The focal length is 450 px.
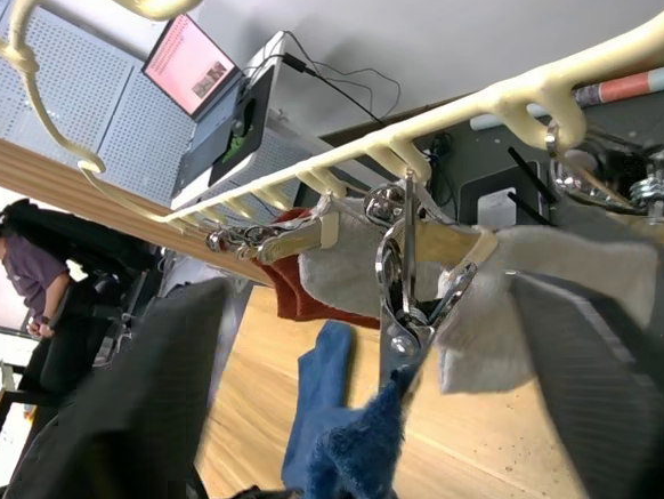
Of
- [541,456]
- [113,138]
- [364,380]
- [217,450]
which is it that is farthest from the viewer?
[113,138]

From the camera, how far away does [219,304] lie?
9.9cm

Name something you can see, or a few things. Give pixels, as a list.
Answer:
- free clip (406, 295)

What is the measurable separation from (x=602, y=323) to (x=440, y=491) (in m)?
0.33

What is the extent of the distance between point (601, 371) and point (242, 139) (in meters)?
1.09

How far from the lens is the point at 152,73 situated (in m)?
1.35

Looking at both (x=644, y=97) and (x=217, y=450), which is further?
(x=644, y=97)

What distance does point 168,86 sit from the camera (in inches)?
53.44

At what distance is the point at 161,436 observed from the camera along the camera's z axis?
0.07 meters

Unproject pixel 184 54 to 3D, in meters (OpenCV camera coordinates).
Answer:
(-0.420, -0.555, 1.247)

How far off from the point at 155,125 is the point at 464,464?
1610mm

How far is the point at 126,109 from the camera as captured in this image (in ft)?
5.15

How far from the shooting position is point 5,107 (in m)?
1.41

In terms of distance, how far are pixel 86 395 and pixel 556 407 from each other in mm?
81

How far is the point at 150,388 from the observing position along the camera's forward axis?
0.226 feet

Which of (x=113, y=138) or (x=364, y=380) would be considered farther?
(x=113, y=138)

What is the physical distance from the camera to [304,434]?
486mm

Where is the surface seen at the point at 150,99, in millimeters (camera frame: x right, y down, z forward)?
(-665, -546, 1607)
